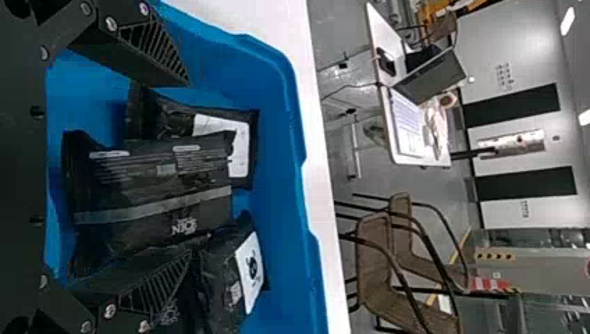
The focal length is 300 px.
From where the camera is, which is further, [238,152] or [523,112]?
[523,112]

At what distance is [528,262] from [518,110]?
326.3 centimetres

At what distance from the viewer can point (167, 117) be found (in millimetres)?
243

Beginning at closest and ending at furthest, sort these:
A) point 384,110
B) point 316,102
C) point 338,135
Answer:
point 316,102 → point 384,110 → point 338,135

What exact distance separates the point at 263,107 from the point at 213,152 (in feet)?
0.354

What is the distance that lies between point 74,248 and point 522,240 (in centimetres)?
842.8

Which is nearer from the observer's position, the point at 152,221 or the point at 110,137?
the point at 152,221

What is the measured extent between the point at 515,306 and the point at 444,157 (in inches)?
36.18

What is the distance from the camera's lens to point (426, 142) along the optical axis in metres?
1.415

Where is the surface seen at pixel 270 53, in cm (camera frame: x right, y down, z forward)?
(-3.0, -11.7, 31.5)

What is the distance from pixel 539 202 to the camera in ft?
21.459

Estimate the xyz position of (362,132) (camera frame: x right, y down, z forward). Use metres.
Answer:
(0.528, -0.275, 2.522)

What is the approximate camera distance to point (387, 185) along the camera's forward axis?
295.8 cm

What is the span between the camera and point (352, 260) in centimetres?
218.1

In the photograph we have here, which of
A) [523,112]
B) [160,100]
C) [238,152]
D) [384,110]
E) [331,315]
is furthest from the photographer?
[523,112]

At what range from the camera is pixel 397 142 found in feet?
3.448

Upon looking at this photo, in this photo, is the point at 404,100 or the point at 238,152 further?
the point at 404,100

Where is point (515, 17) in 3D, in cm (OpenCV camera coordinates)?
(472.6, -324.7, 653.8)

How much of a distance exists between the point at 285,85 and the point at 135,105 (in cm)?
15.6

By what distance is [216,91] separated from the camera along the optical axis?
338 mm

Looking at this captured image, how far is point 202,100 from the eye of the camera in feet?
1.070

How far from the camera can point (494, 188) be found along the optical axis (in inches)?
276.14

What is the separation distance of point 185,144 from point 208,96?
0.113 metres
